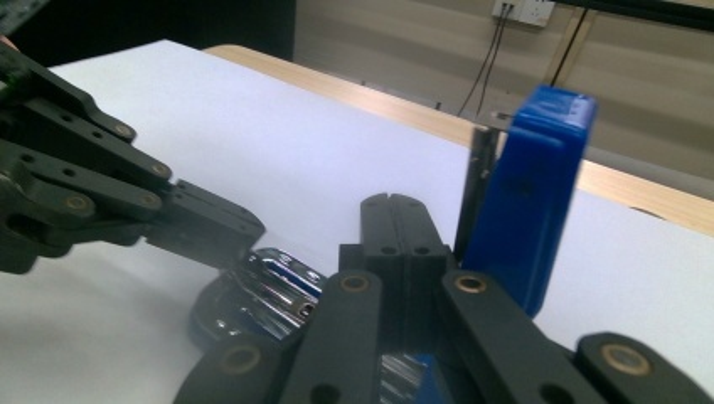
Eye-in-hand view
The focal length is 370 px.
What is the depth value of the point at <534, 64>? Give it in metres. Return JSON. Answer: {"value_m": 1.206}
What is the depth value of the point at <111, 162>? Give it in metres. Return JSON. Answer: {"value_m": 0.135}
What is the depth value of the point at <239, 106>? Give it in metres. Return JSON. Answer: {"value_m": 0.336}
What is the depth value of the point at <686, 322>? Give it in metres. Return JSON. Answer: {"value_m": 0.196}
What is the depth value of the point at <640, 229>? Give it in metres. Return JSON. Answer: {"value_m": 0.254}
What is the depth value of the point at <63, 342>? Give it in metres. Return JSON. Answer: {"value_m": 0.156}
